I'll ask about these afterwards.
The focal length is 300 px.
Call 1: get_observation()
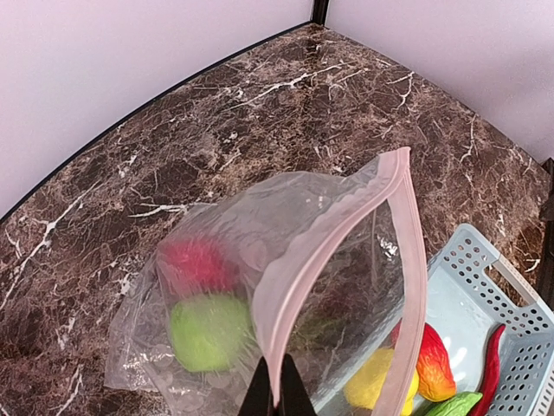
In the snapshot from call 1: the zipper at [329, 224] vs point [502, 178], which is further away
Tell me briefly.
Farther: point [502, 178]
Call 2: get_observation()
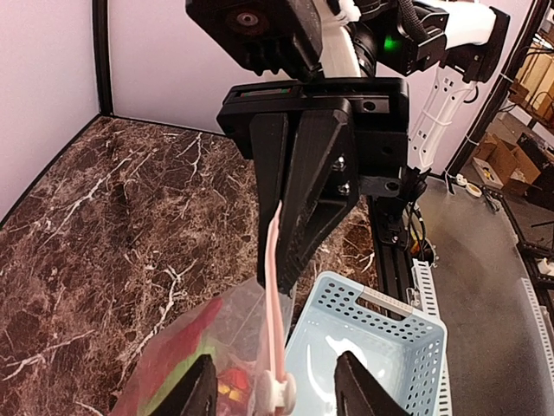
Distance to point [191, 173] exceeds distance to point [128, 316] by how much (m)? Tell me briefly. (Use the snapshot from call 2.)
Close to 0.224m.
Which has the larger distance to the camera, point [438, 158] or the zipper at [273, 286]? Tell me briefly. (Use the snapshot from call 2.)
Probably point [438, 158].
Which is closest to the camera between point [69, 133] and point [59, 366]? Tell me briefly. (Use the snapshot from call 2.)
The closer one is point [59, 366].
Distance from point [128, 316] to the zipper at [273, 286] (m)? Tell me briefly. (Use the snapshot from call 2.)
About 0.345m, straight-line.
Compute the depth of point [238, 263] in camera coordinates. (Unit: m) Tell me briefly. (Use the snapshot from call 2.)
Estimated at 0.468m.
